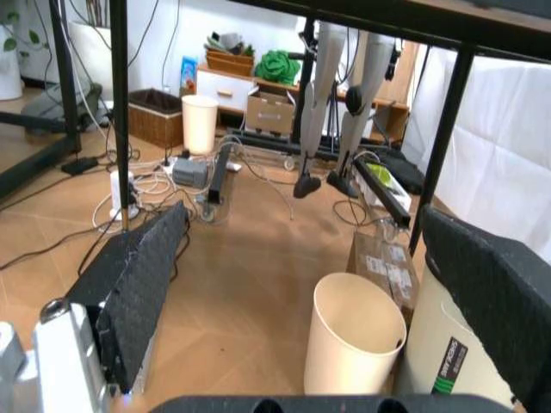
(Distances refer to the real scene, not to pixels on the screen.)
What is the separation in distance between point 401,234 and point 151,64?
231.3 cm

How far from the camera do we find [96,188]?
4.624 feet

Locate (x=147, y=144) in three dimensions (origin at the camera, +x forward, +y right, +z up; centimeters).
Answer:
(193.2, -88.1, 32.2)

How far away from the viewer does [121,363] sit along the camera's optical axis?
7.4cm

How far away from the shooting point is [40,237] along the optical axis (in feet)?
3.497

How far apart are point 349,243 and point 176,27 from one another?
206.4cm

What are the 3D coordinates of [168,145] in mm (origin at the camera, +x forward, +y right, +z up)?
(1938, -738, 318)

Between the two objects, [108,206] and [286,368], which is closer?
[286,368]

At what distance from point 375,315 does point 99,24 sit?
8.527 feet

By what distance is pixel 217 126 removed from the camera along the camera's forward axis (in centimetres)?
244.9

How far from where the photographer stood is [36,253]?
100.7 centimetres

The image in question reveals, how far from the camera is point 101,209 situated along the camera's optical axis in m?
1.273

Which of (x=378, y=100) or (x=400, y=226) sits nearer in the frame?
(x=400, y=226)

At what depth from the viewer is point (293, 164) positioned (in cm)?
200.9

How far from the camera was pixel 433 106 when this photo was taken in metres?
2.101

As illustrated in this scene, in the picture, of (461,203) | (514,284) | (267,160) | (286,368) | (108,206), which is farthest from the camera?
(267,160)

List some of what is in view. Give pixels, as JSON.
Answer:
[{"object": "cream bin", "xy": [352, 336]}]

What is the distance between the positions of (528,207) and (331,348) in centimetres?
132.8
